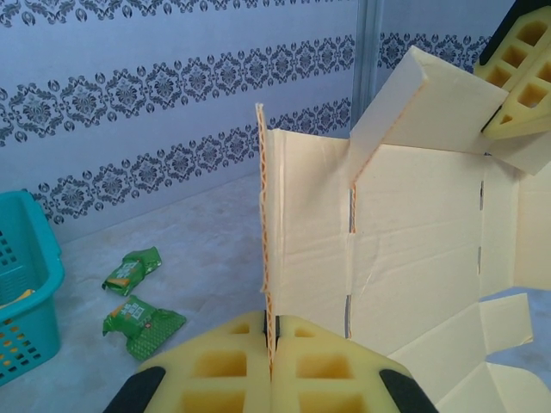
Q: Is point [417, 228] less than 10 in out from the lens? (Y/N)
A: Y
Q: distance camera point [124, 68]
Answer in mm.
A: 490
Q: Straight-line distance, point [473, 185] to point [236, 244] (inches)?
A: 14.0
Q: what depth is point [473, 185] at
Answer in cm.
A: 20.5
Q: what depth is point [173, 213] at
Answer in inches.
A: 23.2
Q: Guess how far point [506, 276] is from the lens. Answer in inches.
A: 9.8
